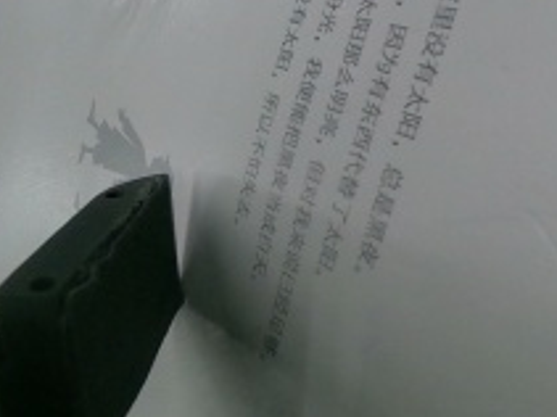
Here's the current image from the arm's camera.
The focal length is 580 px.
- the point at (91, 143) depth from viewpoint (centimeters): 11.9
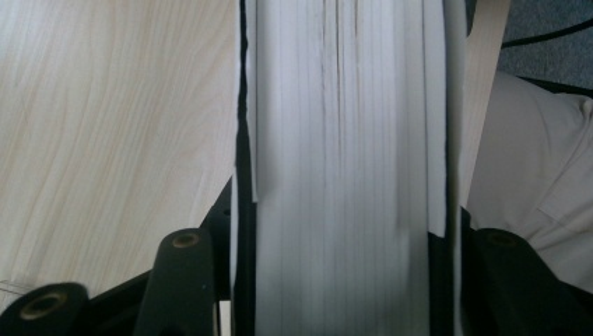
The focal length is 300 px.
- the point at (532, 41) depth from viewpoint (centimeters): 94.5
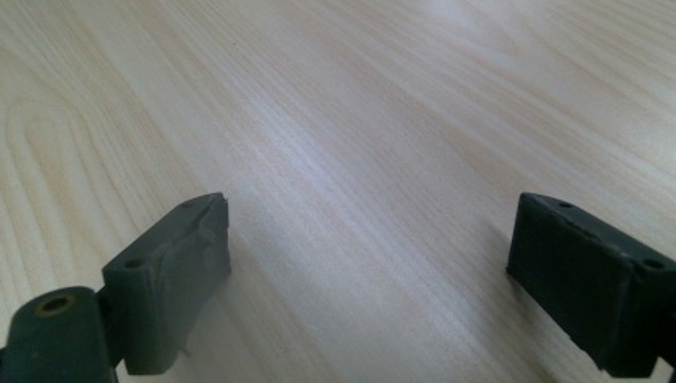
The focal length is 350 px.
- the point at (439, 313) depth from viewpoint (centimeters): 9.7
